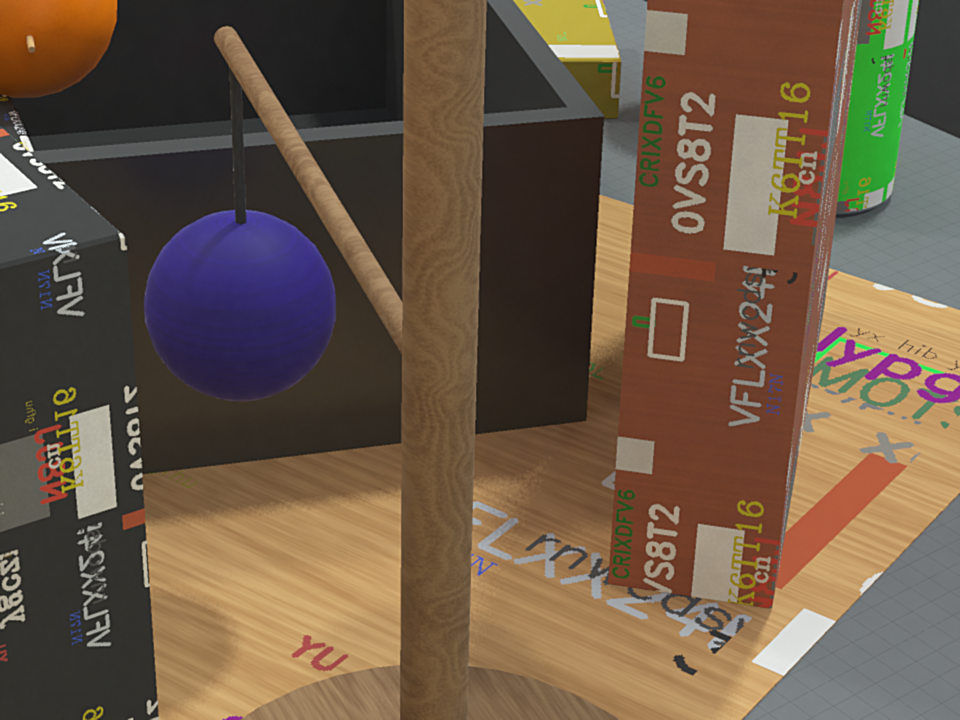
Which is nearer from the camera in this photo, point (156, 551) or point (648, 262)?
point (648, 262)

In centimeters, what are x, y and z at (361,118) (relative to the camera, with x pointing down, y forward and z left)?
(-11.4, 97.9, 5.6)

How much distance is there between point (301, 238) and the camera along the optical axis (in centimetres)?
60.7

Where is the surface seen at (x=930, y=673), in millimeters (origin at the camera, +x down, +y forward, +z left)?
(96, 632, -138)

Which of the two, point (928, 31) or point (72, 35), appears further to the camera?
point (928, 31)

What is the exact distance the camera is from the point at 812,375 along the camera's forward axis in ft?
2.56

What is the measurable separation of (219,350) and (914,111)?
5.501 ft

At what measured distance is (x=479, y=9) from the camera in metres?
0.43

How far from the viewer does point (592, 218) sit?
28.00 inches

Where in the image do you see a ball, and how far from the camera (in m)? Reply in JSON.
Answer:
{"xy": [240, 306], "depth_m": 0.587}

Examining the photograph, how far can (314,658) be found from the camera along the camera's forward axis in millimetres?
629

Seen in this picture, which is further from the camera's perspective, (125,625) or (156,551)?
(156,551)

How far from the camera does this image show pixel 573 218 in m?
0.71

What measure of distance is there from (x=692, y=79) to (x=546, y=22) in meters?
0.46

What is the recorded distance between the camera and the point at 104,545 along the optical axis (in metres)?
0.44

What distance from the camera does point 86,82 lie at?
946mm

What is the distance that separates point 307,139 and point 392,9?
297mm

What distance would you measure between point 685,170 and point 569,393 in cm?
17.1
